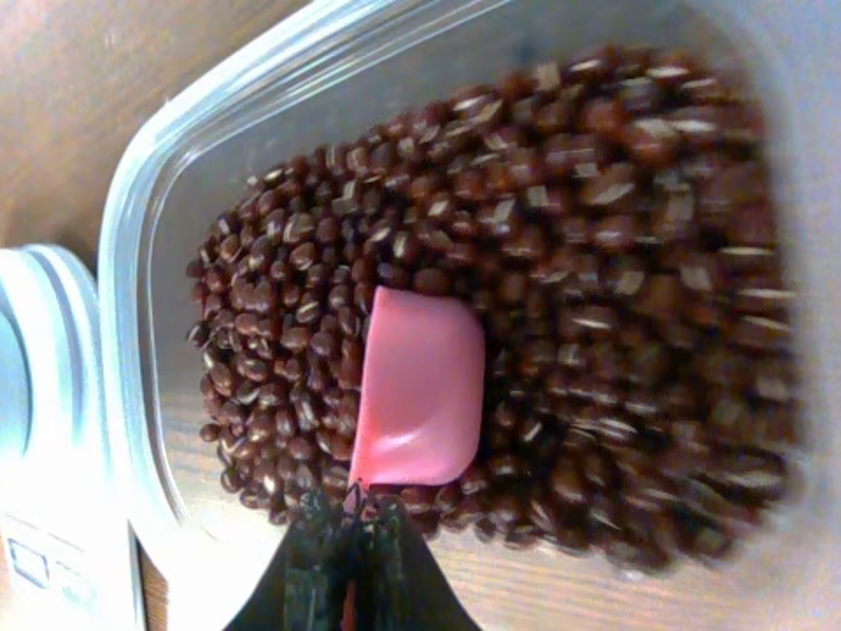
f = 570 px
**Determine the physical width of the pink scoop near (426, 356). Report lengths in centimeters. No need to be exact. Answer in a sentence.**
From the image, the width of the pink scoop near (426, 356) is estimated at 2 cm.

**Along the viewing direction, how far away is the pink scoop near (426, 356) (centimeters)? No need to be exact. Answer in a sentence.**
The distance between the lens and the pink scoop near (426, 356) is 11 cm.

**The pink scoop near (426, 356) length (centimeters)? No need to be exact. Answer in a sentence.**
The physical length of the pink scoop near (426, 356) comes to roughly 4 cm.

